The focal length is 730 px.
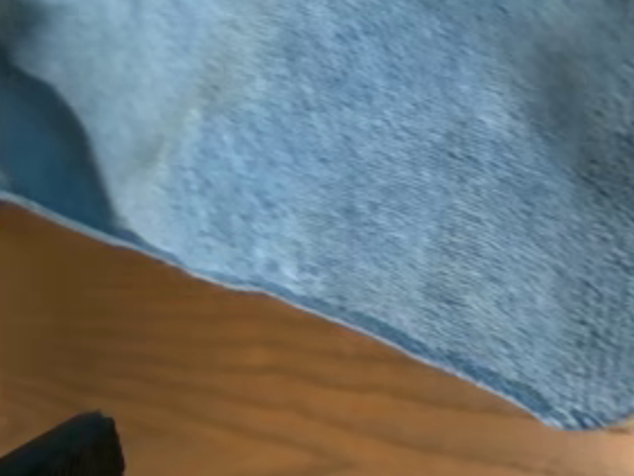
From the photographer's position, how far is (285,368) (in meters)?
0.212

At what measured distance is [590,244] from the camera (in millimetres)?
132

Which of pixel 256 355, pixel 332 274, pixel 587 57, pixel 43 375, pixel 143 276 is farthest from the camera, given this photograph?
pixel 43 375

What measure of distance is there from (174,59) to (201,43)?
15 millimetres

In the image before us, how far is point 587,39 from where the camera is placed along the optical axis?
124 millimetres

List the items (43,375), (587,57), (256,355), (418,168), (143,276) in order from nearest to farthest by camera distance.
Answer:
(587,57) → (418,168) → (256,355) → (143,276) → (43,375)

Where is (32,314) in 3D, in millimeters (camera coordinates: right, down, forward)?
(-119, 32, 335)

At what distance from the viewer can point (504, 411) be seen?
6.18 inches

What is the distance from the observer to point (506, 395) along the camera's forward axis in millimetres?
150

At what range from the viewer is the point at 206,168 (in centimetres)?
20.7

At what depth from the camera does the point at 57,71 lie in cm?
26.7

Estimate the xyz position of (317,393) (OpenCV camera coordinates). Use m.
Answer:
(0.001, 0.042, 0.204)

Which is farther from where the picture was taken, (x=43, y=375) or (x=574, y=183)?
(x=43, y=375)

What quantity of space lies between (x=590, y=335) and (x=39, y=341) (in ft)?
0.863

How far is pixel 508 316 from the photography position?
0.149m

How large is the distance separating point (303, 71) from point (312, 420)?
9.6 centimetres

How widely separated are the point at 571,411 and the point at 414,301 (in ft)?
0.141

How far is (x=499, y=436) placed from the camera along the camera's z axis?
15.9cm

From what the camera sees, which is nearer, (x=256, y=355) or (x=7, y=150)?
(x=256, y=355)

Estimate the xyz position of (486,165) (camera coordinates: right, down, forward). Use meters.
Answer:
(0.035, -0.015, 0.146)

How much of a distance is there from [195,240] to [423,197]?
0.082m

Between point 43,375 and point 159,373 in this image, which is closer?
point 159,373
